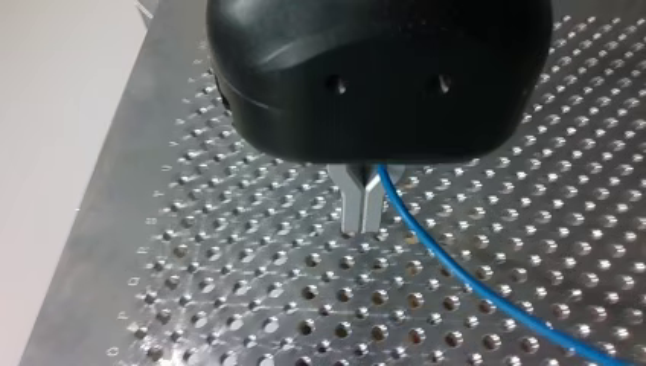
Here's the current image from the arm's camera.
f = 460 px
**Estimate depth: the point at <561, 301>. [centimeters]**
26.3

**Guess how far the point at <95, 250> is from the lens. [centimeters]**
28.2

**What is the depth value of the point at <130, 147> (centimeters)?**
32.0

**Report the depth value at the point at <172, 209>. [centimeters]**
29.6

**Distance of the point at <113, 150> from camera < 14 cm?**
No.

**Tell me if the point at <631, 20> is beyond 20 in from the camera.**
No.

